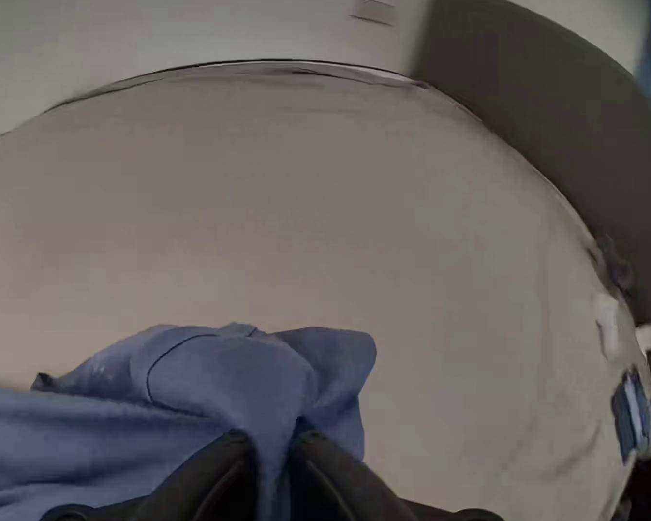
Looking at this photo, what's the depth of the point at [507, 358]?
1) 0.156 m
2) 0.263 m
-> 2
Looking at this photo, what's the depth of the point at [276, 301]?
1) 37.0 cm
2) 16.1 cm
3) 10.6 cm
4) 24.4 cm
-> 4
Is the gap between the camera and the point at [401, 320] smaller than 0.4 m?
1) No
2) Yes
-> 2
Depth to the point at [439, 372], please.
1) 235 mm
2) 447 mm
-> 1
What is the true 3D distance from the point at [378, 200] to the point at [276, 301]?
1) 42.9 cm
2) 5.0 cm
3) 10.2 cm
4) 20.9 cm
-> 4
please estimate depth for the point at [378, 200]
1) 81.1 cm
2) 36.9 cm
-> 2
